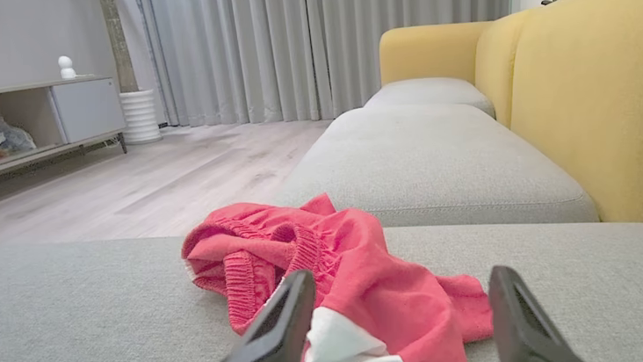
The range from the camera to point <193, 157> is 2.9 meters.
Depth comparison of point <20, 227> and point <576, 18>: the farther is point <20, 227>.
The Euclidean distance from point <268, 28> to point <20, 227> measures 2.5 meters.
The camera's distance to point <268, 28> comes out to 3.8 meters.
From the camera's viewpoint, the closer of point <90, 159> and point <220, 179> is point <220, 179>.
